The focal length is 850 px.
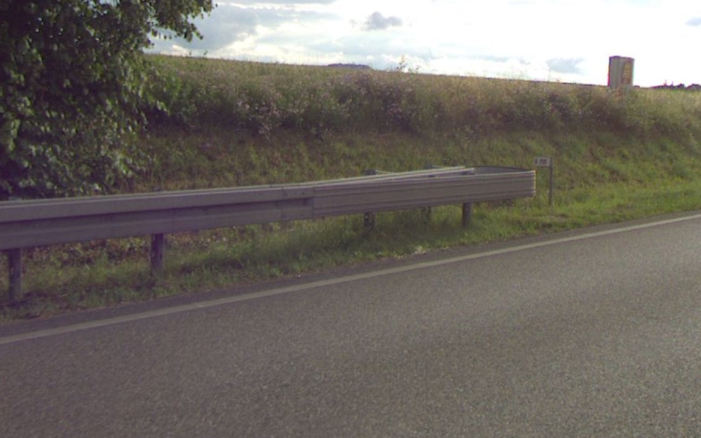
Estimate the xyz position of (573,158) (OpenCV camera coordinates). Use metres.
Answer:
(4.55, -1.24, 18.05)

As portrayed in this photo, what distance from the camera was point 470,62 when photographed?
18548mm

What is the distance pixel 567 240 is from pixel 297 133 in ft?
18.0

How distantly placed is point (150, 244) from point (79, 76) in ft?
6.59

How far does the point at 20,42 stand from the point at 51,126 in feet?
3.86

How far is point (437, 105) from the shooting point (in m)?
16.7

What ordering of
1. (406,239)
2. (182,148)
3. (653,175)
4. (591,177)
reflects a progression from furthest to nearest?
(653,175), (591,177), (182,148), (406,239)

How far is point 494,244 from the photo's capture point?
9107mm

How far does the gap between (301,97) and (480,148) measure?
13.6ft

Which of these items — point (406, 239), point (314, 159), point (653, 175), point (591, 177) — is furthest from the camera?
point (653, 175)

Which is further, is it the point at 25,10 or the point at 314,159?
the point at 314,159

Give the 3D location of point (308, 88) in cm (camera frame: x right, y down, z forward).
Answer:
(-75, -220, 1481)

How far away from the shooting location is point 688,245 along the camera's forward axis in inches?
370

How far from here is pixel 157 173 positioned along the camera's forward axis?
11.2 metres

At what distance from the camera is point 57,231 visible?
20.7 ft

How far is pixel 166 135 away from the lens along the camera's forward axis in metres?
12.0

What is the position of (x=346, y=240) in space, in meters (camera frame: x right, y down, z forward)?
(-0.07, 0.21, 9.31)

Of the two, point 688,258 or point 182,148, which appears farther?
point 182,148

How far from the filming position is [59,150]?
8.77m

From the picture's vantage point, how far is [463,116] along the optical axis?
16827 mm

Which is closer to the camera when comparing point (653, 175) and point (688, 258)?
point (688, 258)

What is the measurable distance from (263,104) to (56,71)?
4702 mm

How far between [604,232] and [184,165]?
5.42 metres
